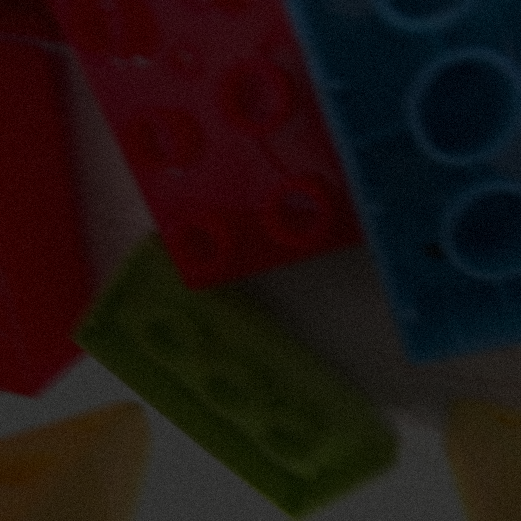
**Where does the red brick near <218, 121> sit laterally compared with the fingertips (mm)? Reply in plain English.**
11 millimetres left or so.

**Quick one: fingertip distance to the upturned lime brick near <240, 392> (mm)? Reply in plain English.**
About 15 millimetres straight-line.

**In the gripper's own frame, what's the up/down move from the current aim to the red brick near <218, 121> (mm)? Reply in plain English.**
Moving 64 millimetres up aligns it.

